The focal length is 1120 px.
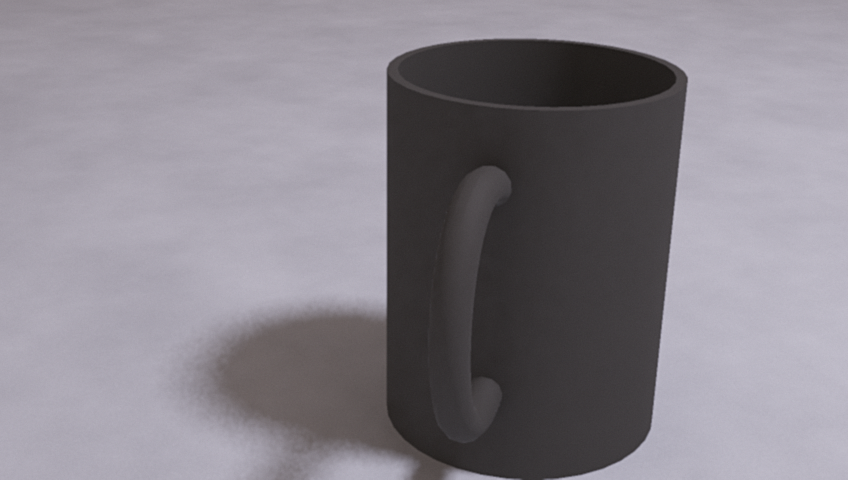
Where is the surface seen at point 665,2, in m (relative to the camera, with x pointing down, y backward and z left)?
(-0.209, -0.982, -0.213)

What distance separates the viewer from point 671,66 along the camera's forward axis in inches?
12.19

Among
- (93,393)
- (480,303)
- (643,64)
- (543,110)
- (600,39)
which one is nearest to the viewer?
(543,110)

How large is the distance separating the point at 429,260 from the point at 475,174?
3.9cm

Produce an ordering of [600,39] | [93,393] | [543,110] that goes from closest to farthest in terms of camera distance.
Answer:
[543,110], [93,393], [600,39]

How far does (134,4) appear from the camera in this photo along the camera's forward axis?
94.0 cm

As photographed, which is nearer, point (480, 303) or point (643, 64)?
point (480, 303)

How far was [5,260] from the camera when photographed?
1.443ft

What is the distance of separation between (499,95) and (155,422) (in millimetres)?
143

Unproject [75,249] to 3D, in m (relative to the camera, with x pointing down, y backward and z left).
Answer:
(0.004, -0.451, 0.141)

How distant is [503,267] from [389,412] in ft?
0.243

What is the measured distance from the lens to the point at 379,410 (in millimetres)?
339

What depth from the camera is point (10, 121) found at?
0.617 meters

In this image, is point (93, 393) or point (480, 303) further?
point (93, 393)

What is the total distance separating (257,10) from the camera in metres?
0.923

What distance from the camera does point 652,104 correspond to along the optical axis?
275mm

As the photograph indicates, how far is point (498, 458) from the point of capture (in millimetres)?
304

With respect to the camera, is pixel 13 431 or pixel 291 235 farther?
pixel 291 235

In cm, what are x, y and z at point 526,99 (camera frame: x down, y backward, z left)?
(-4.3, -34.5, -3.2)

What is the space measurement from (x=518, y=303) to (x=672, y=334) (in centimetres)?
12.1

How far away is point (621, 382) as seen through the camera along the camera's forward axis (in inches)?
11.95

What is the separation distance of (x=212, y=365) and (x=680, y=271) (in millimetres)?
188
